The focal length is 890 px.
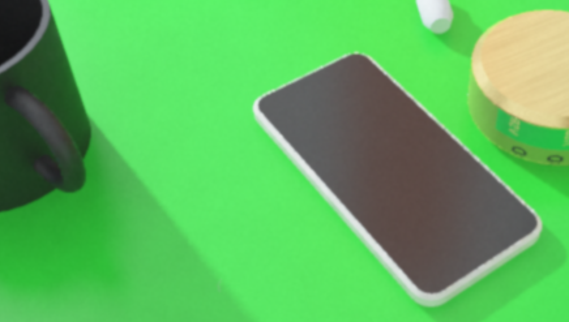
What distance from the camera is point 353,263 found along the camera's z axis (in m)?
0.404

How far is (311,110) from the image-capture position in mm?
457

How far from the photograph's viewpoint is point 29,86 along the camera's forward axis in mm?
400

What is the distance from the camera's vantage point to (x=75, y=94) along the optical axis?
0.441 m

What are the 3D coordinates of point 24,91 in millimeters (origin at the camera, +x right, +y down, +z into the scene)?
(-109, -29, 389)

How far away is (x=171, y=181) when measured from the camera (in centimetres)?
44.3

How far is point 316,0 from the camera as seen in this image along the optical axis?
1.727 feet

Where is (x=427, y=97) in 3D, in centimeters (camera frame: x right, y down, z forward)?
(7.6, -3.4, 46.8)

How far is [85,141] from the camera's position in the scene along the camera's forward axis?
0.457 metres

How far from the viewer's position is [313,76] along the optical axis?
47.3 centimetres

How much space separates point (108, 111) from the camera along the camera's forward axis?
1.568 feet

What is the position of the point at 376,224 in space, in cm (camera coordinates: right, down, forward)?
(4.2, 2.9, 40.7)
